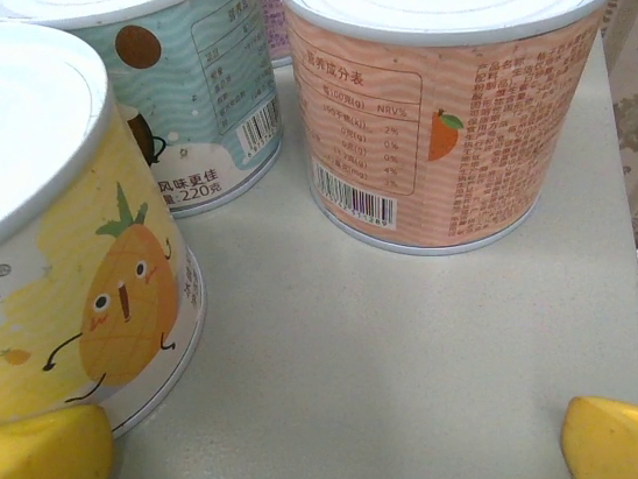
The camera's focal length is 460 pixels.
- Which way along the left-right axis of the frame is the hand from the yellow can near (61,229)?
- right
- Relative to the peach can near (433,112), is the gripper positioned on the left or the right in this image?
- left
- To reach the peach can near (433,112) in this image, which way should the yellow can near (61,229) go vertically?
- up
